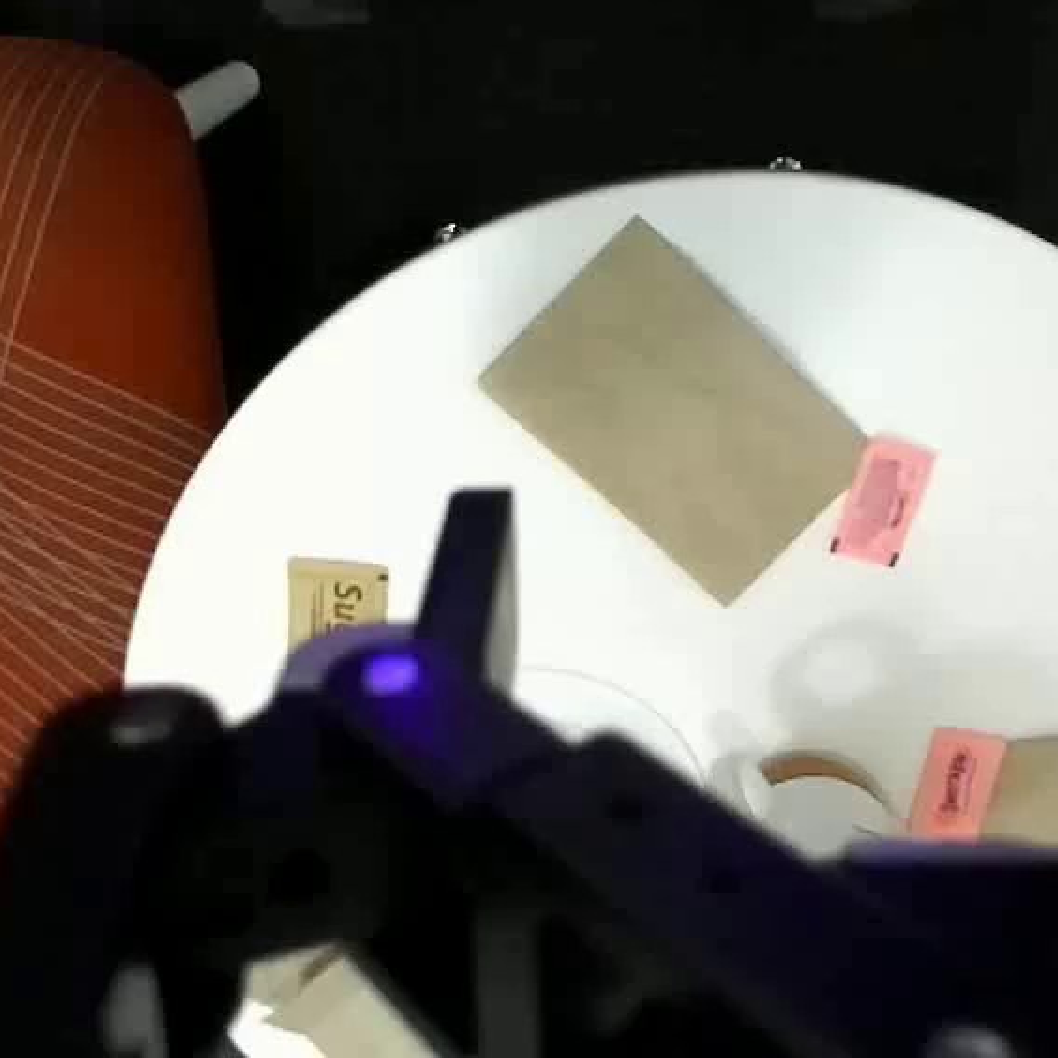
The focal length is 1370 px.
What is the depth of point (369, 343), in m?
0.620
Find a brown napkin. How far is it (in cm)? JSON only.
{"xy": [641, 377], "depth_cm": 63.2}
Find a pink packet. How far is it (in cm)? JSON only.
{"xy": [890, 480], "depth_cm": 65.4}
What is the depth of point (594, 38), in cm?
132.6
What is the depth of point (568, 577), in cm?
65.9
